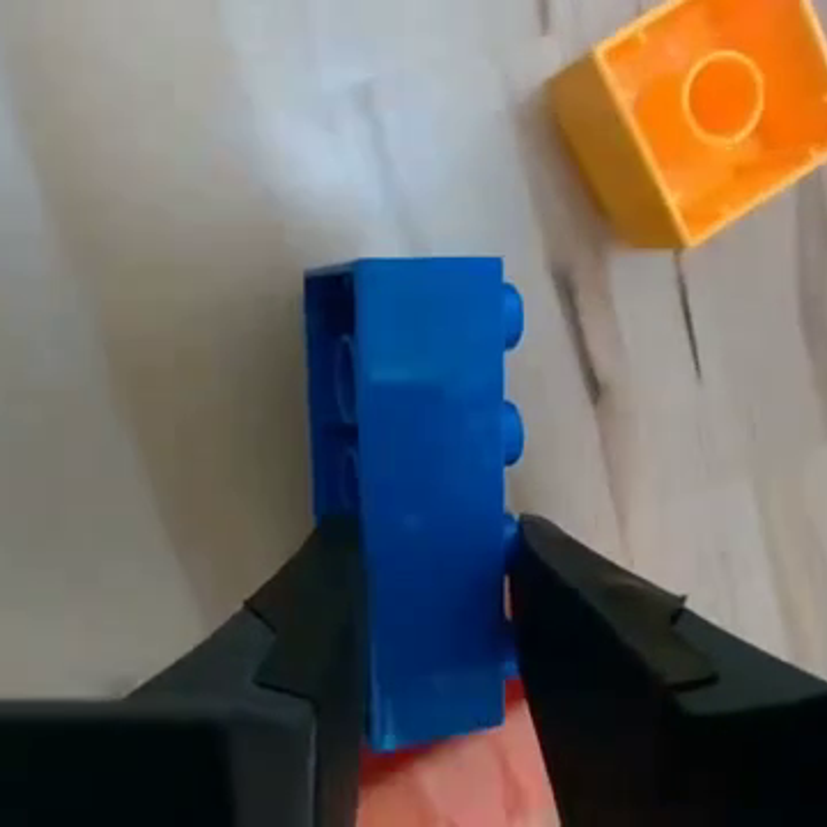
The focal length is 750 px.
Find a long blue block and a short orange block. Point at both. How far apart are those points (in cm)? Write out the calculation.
Long blue block: pixel (412, 318), depth ≈ 9.1 cm
Short orange block: pixel (704, 104), depth ≈ 11.1 cm
Gap in the image plane ≈ 5.6 cm
Depth gap = 11.1 − 9.1 = 2.0 cm
Total distance = √(gap in the image plane² + depth gap²) = √(5.6² + 2.0²) = 5.9 cm
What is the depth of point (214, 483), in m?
0.129
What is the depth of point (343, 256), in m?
0.126
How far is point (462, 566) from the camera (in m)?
0.096
